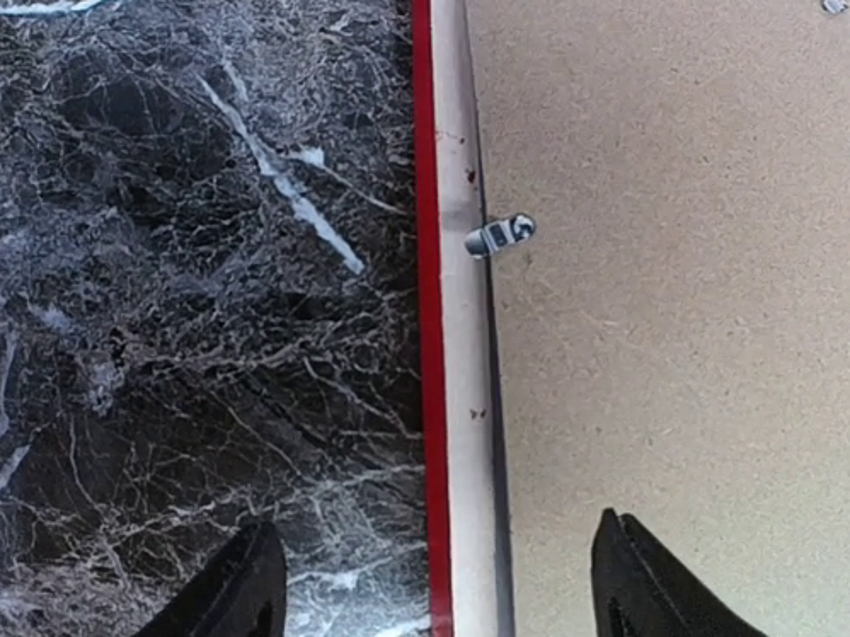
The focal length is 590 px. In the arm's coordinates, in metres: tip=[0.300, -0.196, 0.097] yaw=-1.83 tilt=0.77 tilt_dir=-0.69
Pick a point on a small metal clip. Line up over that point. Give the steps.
Small metal clip: pixel (499, 234)
Going straight down, the gripper lands at: (334, 483)
Offset right in the image ≈ 0.036 m
Offset up in the image ≈ 0.072 m
Image right, in the arm's axes = (cos(yaw), sin(yaw)) = (cos(-1.83), sin(-1.83)) = (-0.256, -0.967)
Image up, in the arm's axes = (-sin(yaw), cos(yaw)) = (0.967, -0.256)
Move = offset right × image right + offset up × image up = 0.036 × (-0.256, -0.967) + 0.072 × (0.967, -0.256) = (0.060, -0.053) m
Goal = tip + move = (0.300, -0.196) + (0.060, -0.053) = (0.360, -0.249) m
Length of the move = √(0.060² + (-0.053)²) = 0.080 m
Lined up before moving (within 0.02 m)? 0.080 ≥ 0.02, so no
